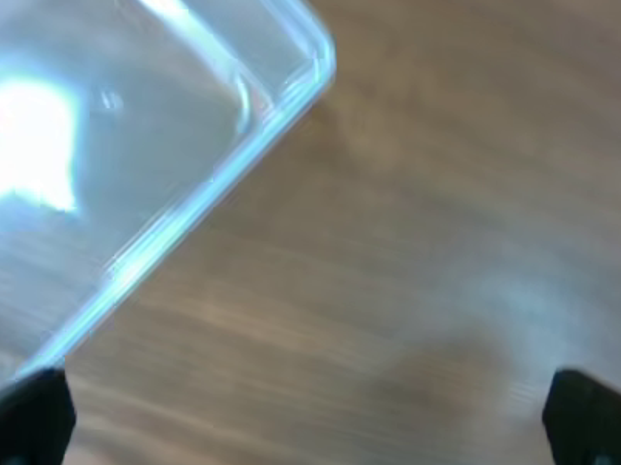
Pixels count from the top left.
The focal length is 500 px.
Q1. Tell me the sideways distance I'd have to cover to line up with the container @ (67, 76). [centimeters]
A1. Just about 16.2 centimeters left.

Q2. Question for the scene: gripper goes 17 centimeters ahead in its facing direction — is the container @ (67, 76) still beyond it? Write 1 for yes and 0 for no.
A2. 1

